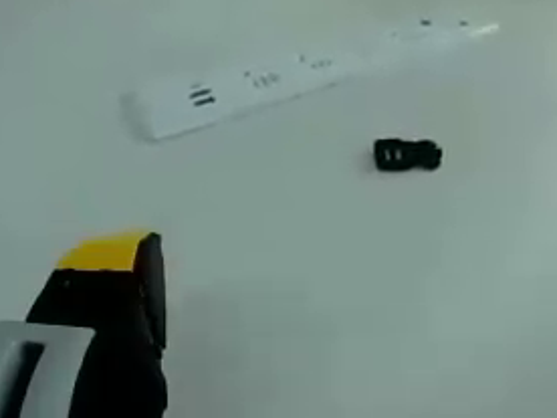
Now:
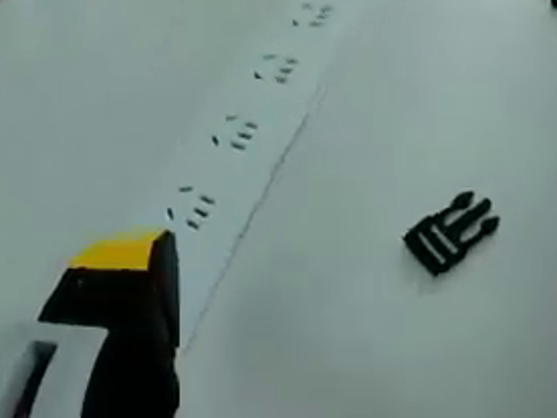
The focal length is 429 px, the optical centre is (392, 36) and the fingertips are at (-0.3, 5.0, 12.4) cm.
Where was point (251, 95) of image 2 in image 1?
[288, 65]
